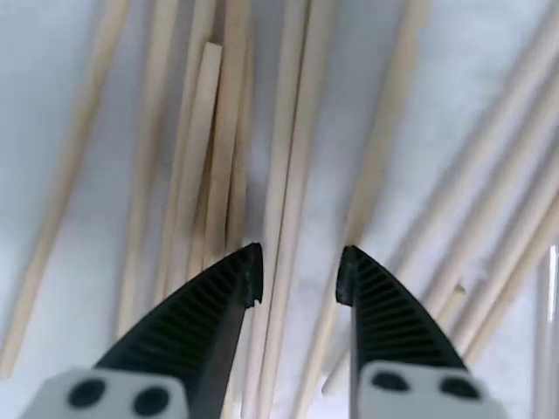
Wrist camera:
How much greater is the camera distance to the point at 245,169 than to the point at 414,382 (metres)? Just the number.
0.048
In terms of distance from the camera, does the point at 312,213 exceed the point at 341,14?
Yep.
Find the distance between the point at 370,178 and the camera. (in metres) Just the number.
0.124
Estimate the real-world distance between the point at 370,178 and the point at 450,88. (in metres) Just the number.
0.034
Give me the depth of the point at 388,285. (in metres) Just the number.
0.108
